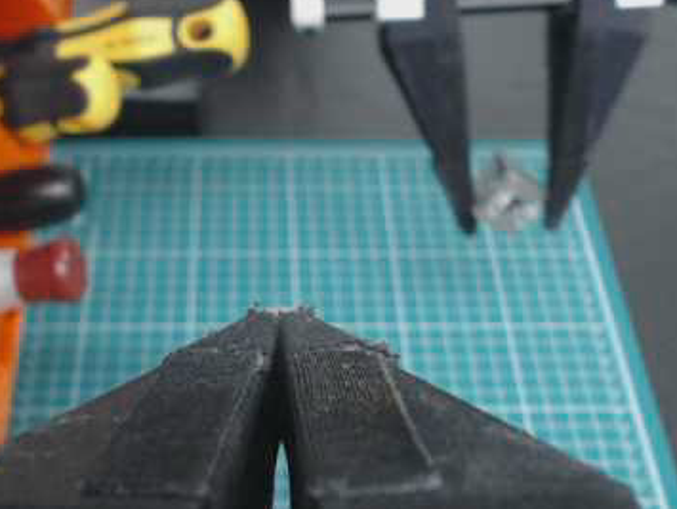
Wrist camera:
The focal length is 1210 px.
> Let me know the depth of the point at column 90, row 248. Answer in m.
0.588 m
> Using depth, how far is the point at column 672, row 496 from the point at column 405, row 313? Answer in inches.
5.7 in
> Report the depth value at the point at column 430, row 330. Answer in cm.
56.3 cm
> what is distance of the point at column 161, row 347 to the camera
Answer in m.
0.544 m
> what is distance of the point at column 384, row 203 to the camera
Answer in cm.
62.5 cm
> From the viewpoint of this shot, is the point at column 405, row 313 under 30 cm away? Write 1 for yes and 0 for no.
0
